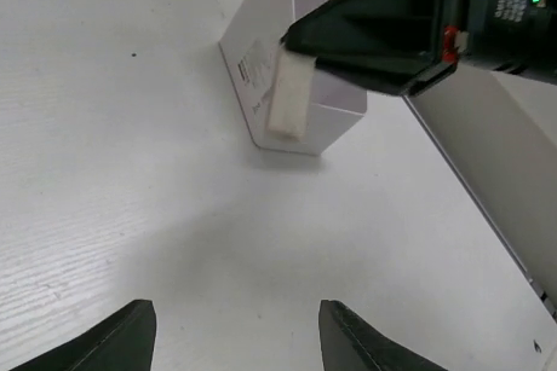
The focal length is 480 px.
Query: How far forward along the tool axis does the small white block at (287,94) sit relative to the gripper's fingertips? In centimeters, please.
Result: Approx. 15.1 cm
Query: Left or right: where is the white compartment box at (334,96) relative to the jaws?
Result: Right
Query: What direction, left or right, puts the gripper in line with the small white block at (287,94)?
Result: Right
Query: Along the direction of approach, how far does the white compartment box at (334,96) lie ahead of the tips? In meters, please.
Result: Approx. 0.354 m
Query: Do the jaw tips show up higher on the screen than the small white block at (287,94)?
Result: No
